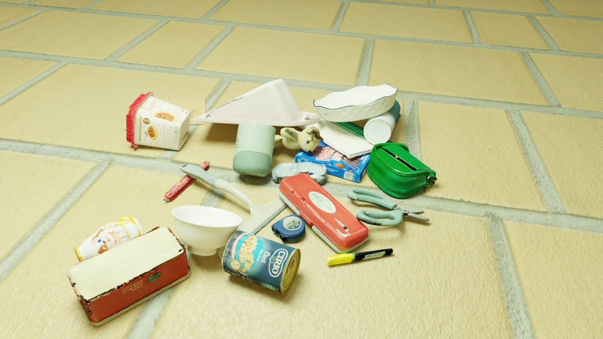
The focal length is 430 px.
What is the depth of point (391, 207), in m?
0.823
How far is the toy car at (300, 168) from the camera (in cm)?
94.4
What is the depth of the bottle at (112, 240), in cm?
74.4
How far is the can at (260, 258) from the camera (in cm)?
71.0
